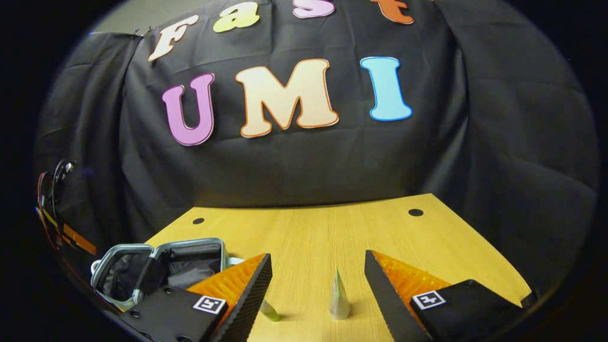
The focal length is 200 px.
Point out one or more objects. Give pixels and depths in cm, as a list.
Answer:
- upright tube [339,297]: 20.6 cm

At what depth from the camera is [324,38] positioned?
22.84 inches

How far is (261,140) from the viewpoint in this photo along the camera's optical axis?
676 mm

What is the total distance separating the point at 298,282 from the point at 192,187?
2.126ft

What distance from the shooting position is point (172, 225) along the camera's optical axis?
64.4 cm

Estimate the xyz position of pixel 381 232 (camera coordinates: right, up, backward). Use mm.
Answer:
(233, -212, -517)

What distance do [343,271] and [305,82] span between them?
0.685 m

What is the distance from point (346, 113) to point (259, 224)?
0.551 metres

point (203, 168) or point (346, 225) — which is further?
point (203, 168)

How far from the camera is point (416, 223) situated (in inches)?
20.27

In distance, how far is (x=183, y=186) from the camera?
74.4cm

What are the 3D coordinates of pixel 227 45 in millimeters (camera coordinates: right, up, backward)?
(-335, 601, -588)

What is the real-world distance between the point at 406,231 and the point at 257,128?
0.638 m

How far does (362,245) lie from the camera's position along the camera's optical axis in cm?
47.6

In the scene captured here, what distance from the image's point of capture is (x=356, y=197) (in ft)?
2.386

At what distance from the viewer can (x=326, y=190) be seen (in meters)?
0.721

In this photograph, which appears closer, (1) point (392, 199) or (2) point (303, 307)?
(2) point (303, 307)
